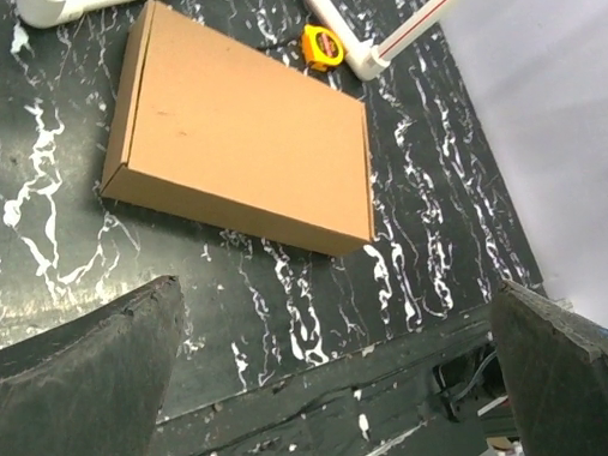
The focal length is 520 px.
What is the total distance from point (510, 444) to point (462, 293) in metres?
0.202

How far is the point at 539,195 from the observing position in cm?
87.3

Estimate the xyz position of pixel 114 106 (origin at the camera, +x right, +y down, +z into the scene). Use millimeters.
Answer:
(-176, -114, 496)

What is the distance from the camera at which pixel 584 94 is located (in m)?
0.799

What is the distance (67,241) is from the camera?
0.428 m

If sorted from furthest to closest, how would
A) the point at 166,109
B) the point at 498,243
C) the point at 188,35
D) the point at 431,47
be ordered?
the point at 431,47
the point at 498,243
the point at 188,35
the point at 166,109

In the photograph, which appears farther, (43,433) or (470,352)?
(470,352)

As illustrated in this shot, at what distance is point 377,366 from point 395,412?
53 millimetres

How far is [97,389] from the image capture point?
3.95 inches

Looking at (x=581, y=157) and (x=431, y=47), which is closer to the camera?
(x=581, y=157)

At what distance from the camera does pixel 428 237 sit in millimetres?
705

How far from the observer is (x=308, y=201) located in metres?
0.511

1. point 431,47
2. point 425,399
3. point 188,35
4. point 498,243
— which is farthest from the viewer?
point 431,47

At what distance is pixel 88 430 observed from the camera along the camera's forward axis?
0.319 ft

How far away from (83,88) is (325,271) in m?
0.298

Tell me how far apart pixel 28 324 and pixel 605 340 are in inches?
15.63

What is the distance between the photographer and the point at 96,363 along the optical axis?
10.0cm

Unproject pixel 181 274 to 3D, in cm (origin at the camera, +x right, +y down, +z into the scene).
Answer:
(-10.9, 4.1, 47.5)

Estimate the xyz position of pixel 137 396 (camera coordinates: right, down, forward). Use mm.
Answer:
(-37, 38, 119)

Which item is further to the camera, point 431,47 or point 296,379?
point 431,47

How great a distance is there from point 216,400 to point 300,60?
1.427 feet

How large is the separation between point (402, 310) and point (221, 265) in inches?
9.52

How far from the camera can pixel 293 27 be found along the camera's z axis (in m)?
0.693
